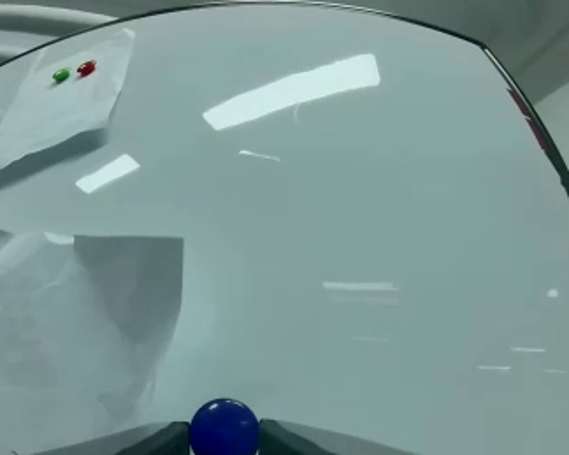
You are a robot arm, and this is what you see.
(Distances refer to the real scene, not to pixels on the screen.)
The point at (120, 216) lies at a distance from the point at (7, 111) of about 354 mm.
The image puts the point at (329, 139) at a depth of 204 mm.
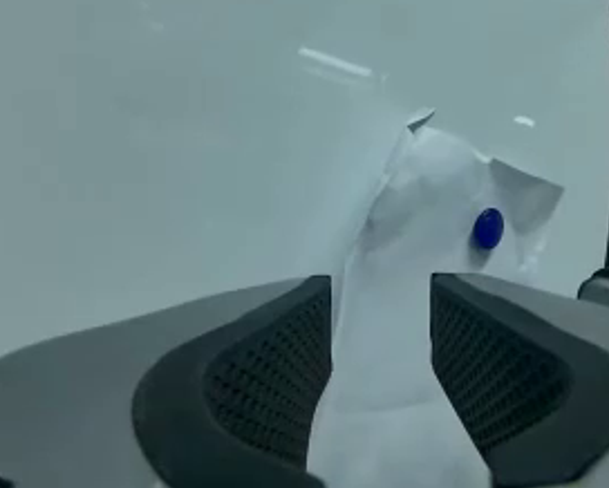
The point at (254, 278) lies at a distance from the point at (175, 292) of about 34 mm.
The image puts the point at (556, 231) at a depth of 272 mm.
